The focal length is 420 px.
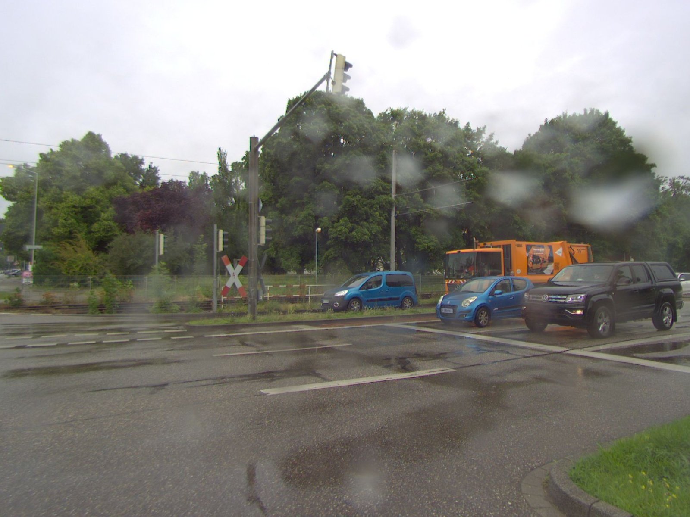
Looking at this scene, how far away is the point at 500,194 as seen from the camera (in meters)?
39.7

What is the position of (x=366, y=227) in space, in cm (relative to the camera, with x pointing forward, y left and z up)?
(3296, -171, 231)

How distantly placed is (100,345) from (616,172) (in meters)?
57.4

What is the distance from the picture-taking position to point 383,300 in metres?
18.1

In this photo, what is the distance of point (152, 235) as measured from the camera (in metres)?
28.9

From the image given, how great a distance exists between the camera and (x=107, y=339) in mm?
15767

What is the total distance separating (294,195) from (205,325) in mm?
29514

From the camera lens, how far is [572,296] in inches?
392

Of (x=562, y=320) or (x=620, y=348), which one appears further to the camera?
(x=562, y=320)

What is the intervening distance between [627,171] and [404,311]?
47860 millimetres

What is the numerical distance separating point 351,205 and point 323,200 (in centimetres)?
379

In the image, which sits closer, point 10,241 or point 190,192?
point 190,192

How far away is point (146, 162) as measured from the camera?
215 ft

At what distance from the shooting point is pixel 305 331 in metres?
13.8

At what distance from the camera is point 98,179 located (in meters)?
49.9

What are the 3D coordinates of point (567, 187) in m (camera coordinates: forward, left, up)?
(51.44, -27.01, 8.28)

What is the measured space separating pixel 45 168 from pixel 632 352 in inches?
2197

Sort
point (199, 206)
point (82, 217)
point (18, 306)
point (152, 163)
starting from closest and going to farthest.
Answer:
point (18, 306) < point (199, 206) < point (82, 217) < point (152, 163)

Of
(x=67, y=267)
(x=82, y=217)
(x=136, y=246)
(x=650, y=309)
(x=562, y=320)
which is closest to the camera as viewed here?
(x=650, y=309)

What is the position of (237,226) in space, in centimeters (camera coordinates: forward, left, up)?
(3606, 907, 257)

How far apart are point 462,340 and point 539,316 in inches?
98.1

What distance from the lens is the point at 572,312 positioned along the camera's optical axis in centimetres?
989

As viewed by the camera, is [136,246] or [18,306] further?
[136,246]
